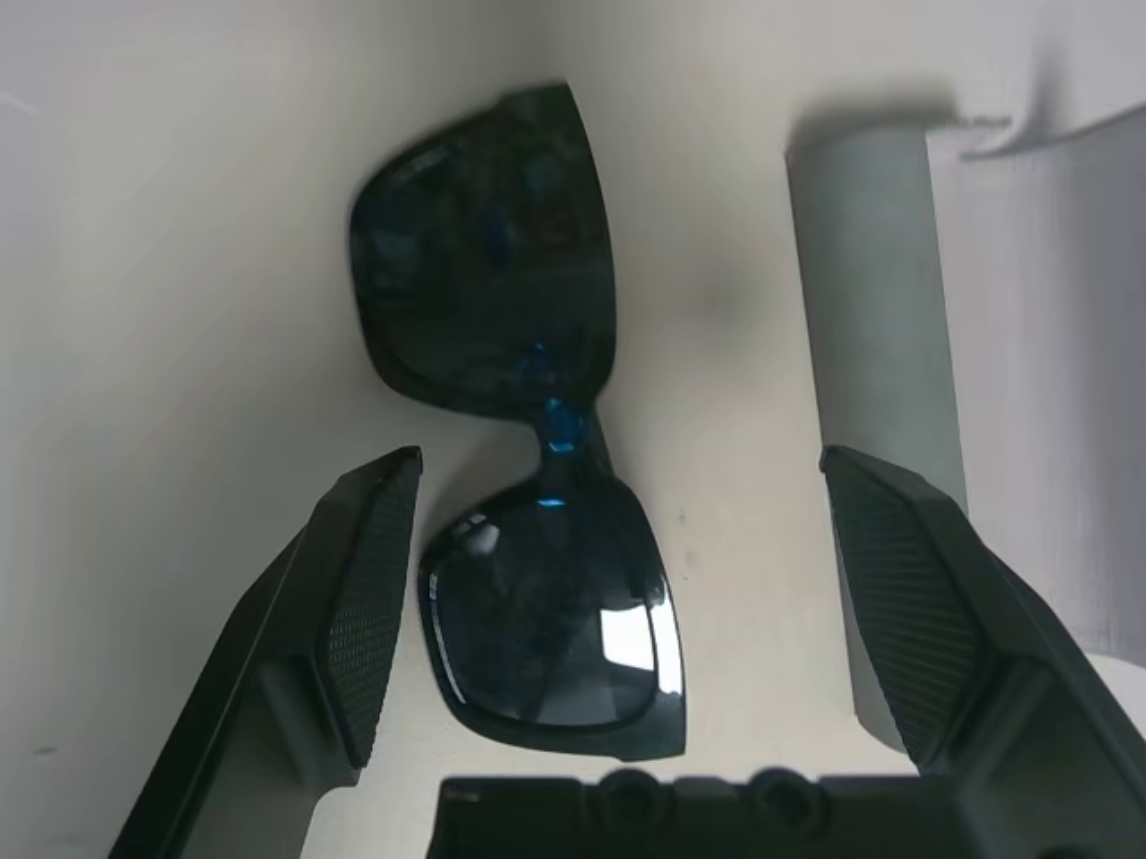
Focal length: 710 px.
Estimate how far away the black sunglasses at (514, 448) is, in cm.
16.1
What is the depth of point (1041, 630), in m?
0.077
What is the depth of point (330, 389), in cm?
15.6
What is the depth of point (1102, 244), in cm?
19.9
